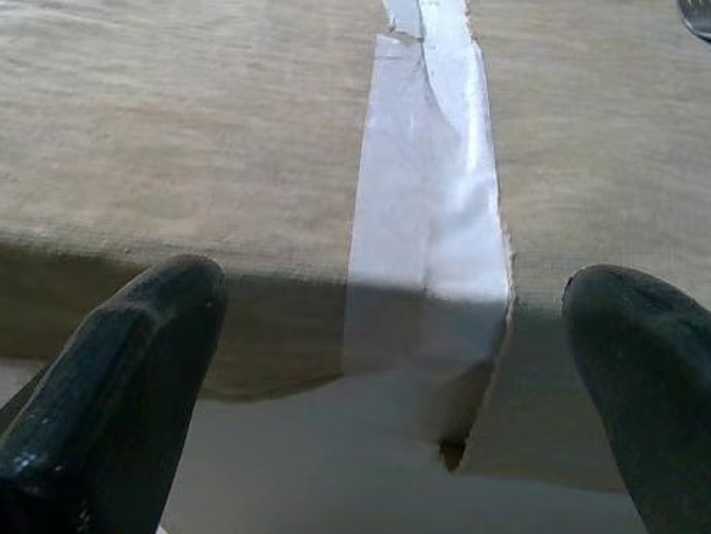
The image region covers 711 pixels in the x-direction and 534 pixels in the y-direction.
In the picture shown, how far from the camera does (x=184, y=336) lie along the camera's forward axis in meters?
0.08

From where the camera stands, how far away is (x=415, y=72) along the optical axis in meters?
0.22

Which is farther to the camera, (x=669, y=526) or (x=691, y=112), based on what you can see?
(x=691, y=112)

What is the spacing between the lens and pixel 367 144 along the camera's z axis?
0.20m

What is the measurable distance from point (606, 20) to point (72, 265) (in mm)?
245

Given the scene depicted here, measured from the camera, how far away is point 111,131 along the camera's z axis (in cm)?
19.0

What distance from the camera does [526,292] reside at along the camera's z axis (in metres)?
0.16

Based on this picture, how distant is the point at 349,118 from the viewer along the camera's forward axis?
0.665 feet

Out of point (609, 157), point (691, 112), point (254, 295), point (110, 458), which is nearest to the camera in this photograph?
point (110, 458)

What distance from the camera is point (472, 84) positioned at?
222 millimetres

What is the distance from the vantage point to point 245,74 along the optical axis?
0.705ft

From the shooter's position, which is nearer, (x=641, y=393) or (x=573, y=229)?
(x=641, y=393)

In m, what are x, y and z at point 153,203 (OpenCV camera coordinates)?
(-0.061, -0.019, 0.172)

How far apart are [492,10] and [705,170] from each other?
0.12m

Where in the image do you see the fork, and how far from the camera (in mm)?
(708, 19), 265 mm

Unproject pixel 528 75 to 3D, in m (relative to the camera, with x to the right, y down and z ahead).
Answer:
(0.069, -0.076, 0.227)

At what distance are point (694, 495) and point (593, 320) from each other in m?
0.03
